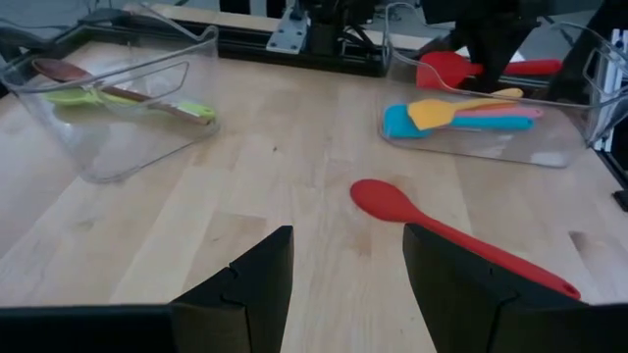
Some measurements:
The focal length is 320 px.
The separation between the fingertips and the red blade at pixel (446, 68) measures 319 mm.
